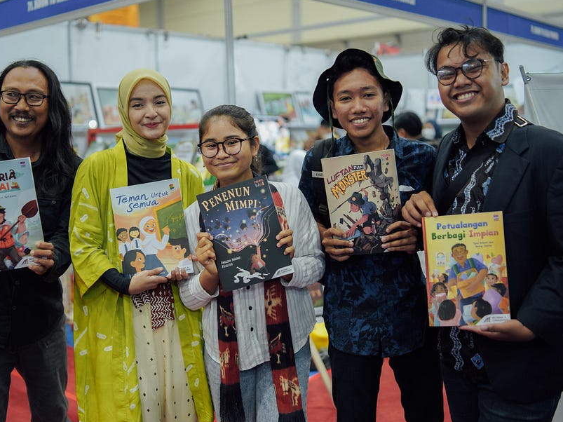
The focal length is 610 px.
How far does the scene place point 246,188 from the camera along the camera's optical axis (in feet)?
6.05

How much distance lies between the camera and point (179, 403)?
2050 mm

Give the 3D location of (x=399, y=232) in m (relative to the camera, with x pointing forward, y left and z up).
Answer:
(1.92, -0.37, -0.07)

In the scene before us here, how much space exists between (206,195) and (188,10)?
43.0 feet

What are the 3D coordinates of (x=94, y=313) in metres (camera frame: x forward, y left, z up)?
(2.04, 0.63, -0.35)

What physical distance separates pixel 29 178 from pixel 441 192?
4.46 feet

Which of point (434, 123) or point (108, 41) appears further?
point (434, 123)

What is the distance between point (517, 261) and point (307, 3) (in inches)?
467

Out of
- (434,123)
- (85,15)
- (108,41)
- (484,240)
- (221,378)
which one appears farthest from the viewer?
(434,123)

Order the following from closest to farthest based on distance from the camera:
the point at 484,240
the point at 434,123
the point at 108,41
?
the point at 484,240
the point at 108,41
the point at 434,123

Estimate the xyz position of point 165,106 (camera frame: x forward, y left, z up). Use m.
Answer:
(2.07, 0.40, 0.36)

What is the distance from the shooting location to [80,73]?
6023mm

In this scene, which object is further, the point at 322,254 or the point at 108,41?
the point at 108,41

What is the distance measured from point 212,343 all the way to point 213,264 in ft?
0.96

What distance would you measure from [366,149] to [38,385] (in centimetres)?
155

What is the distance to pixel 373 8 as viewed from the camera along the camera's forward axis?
392 centimetres

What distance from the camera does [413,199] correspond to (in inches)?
72.8

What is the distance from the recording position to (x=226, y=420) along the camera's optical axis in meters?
1.90

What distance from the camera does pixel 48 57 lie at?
19.1 ft

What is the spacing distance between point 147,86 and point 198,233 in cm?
54

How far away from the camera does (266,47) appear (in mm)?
7887

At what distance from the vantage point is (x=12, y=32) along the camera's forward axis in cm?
426
